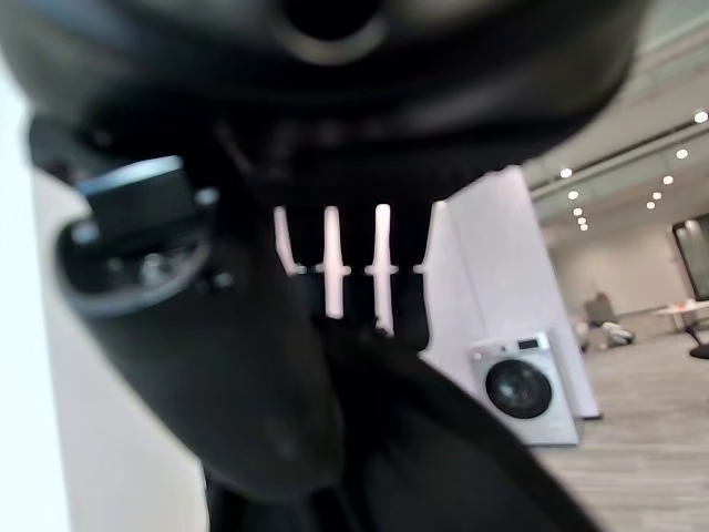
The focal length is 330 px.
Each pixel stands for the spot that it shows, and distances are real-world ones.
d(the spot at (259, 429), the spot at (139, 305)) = 33 mm
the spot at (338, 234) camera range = 123 mm
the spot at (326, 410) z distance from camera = 76 mm
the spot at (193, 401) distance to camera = 61 mm
